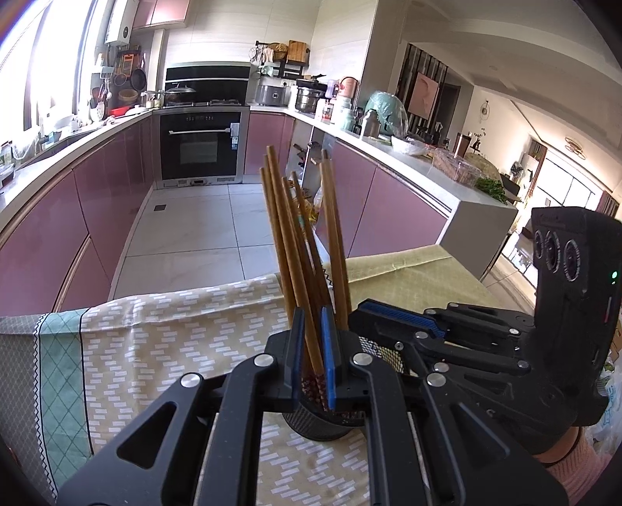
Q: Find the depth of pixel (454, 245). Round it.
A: ~28 in
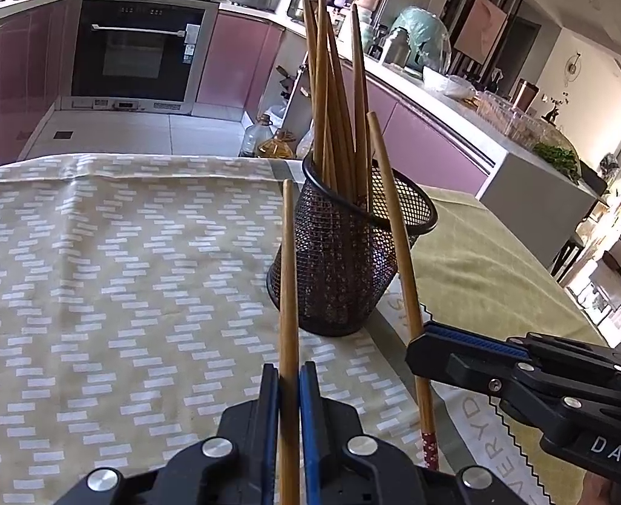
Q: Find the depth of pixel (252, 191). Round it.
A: ~14 in
